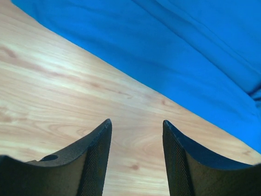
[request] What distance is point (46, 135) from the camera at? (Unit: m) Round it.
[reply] 0.28 m
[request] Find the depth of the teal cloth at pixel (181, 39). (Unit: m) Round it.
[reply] 0.26 m
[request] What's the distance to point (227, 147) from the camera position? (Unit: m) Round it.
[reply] 0.38 m
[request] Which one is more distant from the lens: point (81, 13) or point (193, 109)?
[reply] point (193, 109)
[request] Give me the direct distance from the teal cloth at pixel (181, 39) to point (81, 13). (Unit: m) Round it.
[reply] 0.14 m
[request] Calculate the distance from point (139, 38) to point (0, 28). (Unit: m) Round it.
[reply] 0.17 m
